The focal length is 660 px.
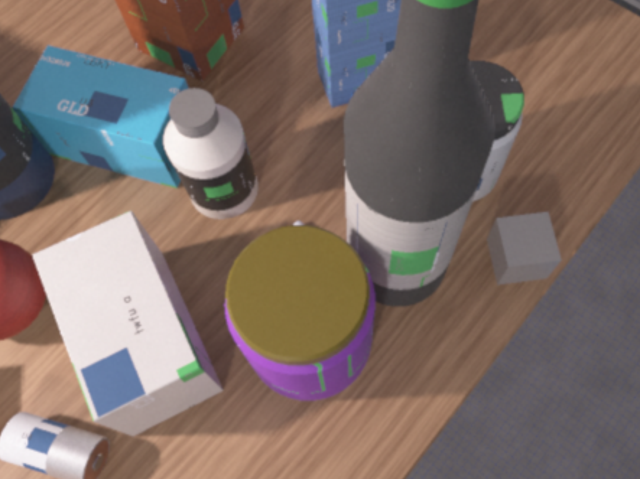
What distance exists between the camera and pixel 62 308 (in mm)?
420

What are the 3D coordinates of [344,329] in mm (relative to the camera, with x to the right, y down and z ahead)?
(14, 50, 365)

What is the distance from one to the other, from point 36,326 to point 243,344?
0.658ft

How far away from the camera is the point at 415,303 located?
0.487 m

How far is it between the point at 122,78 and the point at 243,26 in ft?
0.467

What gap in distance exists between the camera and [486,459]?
3.648ft

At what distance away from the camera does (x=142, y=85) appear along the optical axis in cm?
49.4

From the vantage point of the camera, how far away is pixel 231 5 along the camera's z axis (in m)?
0.559

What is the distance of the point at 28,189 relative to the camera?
1.697ft

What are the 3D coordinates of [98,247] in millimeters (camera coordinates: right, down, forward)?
(-144, 5, 435)

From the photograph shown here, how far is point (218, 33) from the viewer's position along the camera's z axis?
1.845 feet

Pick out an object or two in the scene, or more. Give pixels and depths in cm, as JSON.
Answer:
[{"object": "cube", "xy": [523, 248], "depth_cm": 46.1}, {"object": "bottle", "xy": [210, 155], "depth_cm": 44.7}, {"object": "battery", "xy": [54, 449], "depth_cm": 42.8}, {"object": "box", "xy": [101, 113], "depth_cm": 48.6}]

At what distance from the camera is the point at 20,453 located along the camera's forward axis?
1.411 feet
